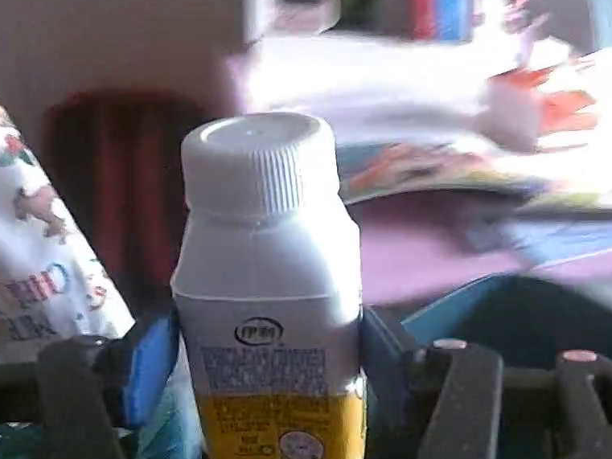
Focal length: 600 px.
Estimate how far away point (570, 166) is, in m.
0.50
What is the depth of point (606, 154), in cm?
53.2
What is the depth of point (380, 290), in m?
0.37
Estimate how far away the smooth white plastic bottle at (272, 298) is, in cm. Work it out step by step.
Actual span ≈ 3.8 cm
Opposite edges: (173, 302), (361, 295)
Apparent span = sqrt((361 - 173)^2 + (302 - 295)^2) = 188 px
Depth = focal length * actual span / apparent span = 600 * 3.8 / 188 = 12.1 cm
